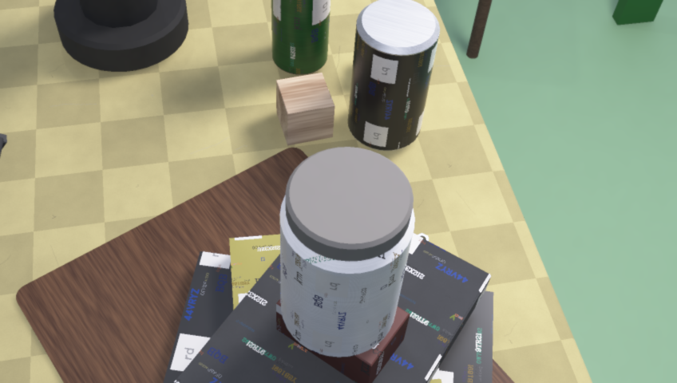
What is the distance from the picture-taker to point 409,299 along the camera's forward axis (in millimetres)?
564

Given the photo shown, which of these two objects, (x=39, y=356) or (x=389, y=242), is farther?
(x=39, y=356)

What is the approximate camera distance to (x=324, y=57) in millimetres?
766

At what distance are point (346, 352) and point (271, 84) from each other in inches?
13.63

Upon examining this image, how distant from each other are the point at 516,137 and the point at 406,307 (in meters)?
1.261

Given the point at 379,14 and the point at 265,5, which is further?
the point at 265,5

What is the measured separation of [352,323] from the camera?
45.6 centimetres

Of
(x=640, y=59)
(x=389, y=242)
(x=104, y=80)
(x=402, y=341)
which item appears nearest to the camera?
(x=389, y=242)

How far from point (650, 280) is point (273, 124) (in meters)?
1.074

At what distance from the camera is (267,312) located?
1.811 ft

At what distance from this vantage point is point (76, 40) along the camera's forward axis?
0.738 m

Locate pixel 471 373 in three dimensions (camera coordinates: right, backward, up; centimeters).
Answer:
(9.4, -57.7, -12.9)

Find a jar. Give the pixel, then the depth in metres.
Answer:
[344, 249], 0.401 metres

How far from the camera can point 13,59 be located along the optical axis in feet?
2.507

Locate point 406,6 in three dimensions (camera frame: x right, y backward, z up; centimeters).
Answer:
(5.4, -65.2, 14.8)

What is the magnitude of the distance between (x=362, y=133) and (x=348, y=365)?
25.1 cm

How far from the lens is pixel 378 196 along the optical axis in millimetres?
419

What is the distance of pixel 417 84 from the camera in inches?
25.85
